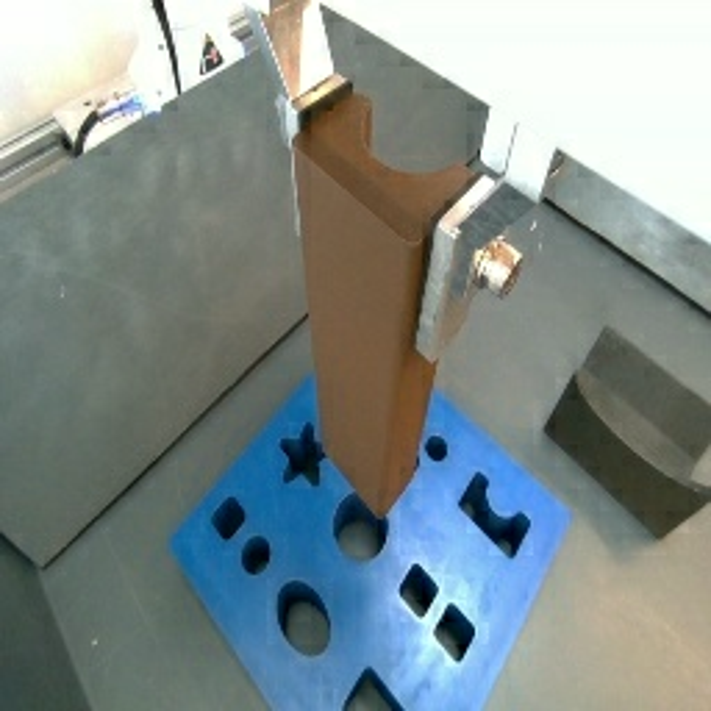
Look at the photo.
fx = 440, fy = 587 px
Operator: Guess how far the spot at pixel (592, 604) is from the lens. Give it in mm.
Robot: 363mm.
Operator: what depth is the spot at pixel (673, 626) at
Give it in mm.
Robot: 355mm.
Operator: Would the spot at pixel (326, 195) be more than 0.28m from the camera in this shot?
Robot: No.
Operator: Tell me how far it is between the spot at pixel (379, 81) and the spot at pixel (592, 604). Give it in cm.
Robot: 46.4cm.
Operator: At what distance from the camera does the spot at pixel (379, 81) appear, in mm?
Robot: 517mm.
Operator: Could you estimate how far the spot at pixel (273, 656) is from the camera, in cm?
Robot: 30.4cm.
